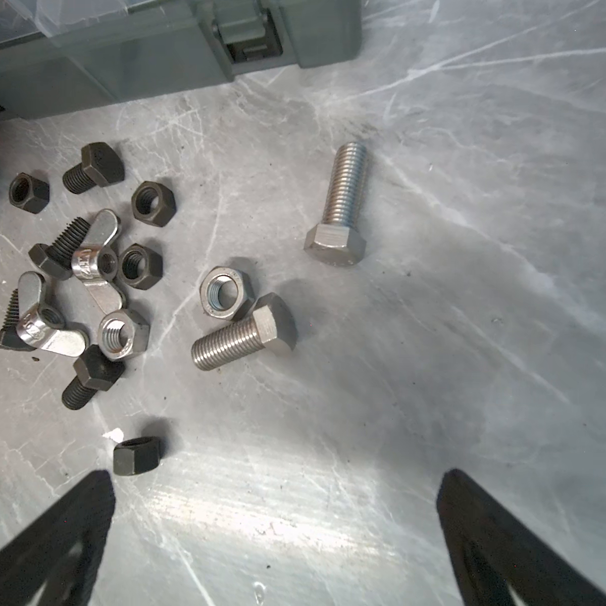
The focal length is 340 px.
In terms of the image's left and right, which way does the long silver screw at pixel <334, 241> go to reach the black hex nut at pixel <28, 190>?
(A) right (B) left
(B) left

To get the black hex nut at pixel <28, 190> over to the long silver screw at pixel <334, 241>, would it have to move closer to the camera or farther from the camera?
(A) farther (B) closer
(B) closer

